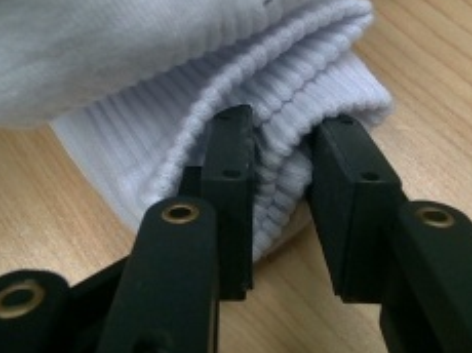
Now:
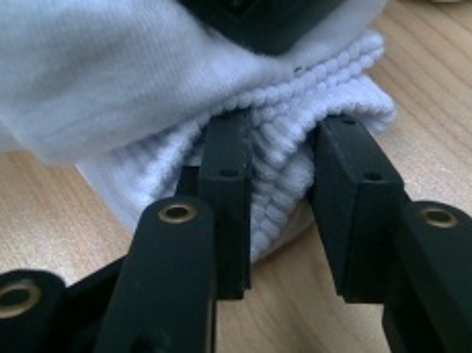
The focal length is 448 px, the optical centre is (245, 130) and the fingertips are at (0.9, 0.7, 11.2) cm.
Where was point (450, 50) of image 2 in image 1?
[410, 20]
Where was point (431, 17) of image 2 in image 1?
out of view
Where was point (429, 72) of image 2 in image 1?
[393, 42]
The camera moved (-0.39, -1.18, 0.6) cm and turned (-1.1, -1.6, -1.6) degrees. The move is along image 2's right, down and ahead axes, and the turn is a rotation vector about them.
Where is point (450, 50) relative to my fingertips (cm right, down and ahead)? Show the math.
Same point in image 1: (410, 20)
Lens distortion: small
Corrected for the turn = (410, 20) rotated by (1.1, 1.6, 1.6) degrees = (428, 14)
Disparity in y = 14 - 50 = -36 px
Pixels from centre = 14 - 130 = -116 px
Depth = (focal length * move down - pixels from centre * move ahead) / disparity = (448 * (-1.18) - (-116) * 0.6) / (-36) = (-528.64 - (-69.6)) / (-36) = -459.04 / (-36) = 12.8 cm
Right of the camera = (x - centre x) * depth / focal length = (450 - 245) * 12.8 / 448 = 5.9 cm
Down from the camera = (y - centre y) * depth / focal length = (50 - 130) * 12.8 / 448 = -2.3 cm
From the fingertips = (right, down, depth) - fingertips = (5.9, -2.3, 12.8) - (0.9, 0.7, 11.2) = (5.0, -3.0, 1.6) cm
Is that point where the fingertips would close? no
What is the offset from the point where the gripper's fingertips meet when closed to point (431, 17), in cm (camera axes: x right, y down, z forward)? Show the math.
Same point in image 1: out of view, so can't triangulate
Depth ~ 13.8 cm
Right of the camera = (x - centre x) * depth / focal length = (431 - 245) * 13.8 / 448 = 5.7 cm
Down from the camera = (y - centre y) * depth / focal length = (17 - 130) * 13.8 / 448 = -3.5 cm
From the fingertips = (right, down, depth) - fingertips = (5.7, -3.5, 13.8) - (0.9, 0.7, 11.2) = (4.8, -4.2, 2.6) cm
Is that point where the fingertips would close? no
